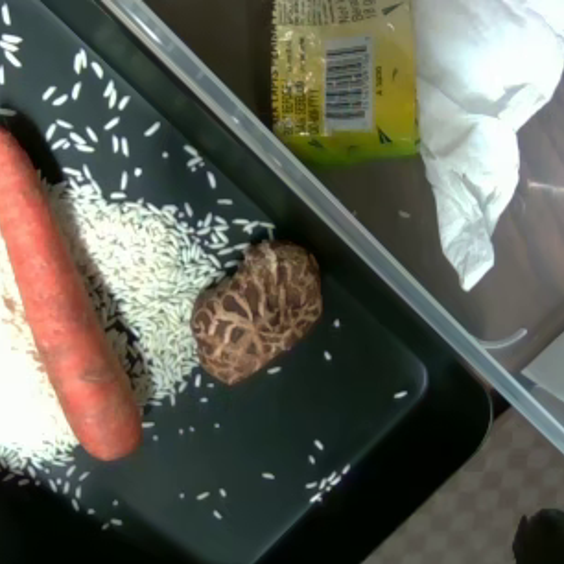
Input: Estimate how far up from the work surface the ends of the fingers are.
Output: 16.9 centimetres
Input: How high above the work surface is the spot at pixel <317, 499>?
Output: 0.0 centimetres
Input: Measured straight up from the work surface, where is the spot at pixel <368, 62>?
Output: 3.0 centimetres
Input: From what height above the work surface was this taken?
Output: 24.6 centimetres
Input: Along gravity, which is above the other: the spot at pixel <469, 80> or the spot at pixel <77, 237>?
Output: the spot at pixel <469, 80>
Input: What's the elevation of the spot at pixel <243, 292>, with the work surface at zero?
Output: 2.2 centimetres
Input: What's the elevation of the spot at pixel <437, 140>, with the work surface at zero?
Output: 1.8 centimetres
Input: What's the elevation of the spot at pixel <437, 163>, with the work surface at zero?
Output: 1.7 centimetres
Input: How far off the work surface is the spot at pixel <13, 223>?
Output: 2.4 centimetres
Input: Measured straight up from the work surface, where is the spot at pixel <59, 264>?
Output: 2.4 centimetres
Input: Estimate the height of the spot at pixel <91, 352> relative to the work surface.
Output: 2.8 centimetres
